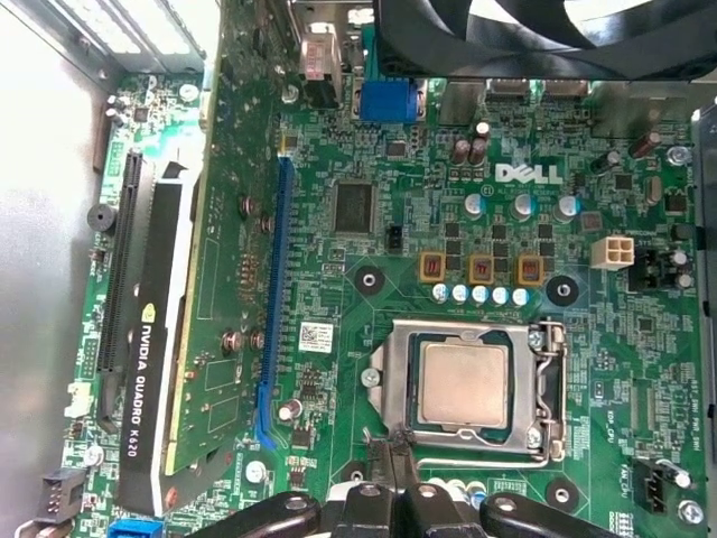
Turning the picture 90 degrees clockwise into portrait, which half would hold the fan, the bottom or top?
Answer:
Bottom
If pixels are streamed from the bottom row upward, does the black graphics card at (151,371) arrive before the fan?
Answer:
Yes
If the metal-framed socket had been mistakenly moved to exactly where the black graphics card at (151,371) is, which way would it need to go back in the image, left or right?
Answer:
Right
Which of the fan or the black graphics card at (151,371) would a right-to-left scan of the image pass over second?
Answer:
The black graphics card
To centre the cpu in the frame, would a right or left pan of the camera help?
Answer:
Right
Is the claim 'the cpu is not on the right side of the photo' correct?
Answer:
No
